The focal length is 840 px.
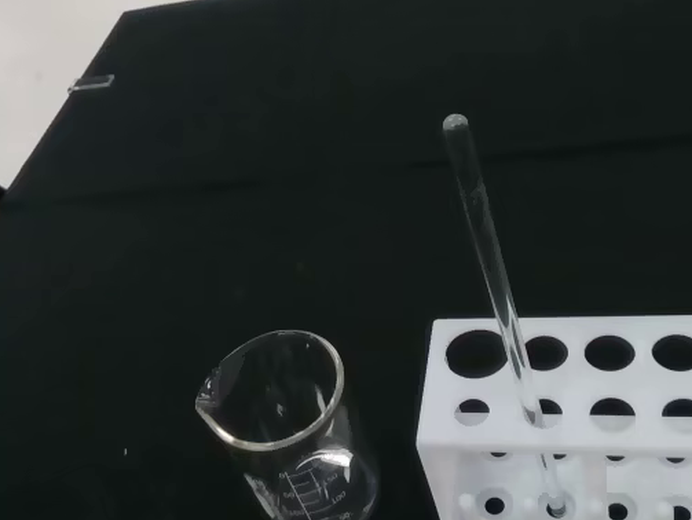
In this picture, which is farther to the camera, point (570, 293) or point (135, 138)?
point (135, 138)

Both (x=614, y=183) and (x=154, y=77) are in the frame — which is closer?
(x=614, y=183)

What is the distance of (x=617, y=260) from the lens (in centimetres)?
52.4

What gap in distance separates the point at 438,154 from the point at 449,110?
2.21 inches

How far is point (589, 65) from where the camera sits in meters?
0.676

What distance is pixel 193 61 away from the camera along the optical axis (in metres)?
0.837

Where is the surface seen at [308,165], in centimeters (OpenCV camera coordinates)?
(-3.0, -7.5, 66.8)

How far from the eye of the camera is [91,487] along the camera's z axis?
0.497m

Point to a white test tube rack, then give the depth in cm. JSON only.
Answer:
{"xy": [621, 439], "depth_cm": 34.2}

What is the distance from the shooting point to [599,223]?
54.9 centimetres

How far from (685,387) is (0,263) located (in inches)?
20.69

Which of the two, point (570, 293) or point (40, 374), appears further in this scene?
point (40, 374)

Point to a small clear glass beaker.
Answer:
(293, 434)

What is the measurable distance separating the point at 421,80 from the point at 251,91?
0.161 metres

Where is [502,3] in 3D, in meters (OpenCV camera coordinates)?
(0.146, -0.239, 0.776)

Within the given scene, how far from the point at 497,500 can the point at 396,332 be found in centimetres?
13.0

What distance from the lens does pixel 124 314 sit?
59.5cm

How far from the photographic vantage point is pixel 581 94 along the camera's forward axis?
0.652 meters

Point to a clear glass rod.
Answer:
(497,297)

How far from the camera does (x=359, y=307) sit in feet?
1.792
